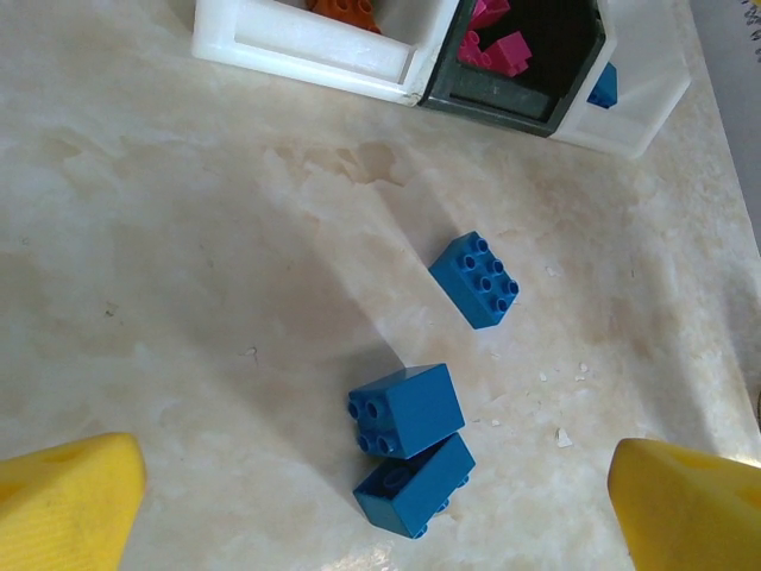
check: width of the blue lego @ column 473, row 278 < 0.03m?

no

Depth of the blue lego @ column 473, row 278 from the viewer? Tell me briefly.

The estimated depth of the blue lego @ column 473, row 278 from the camera is 0.264m.

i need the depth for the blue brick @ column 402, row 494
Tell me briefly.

In this image, the depth of the blue brick @ column 402, row 494 is roughly 0.196m.

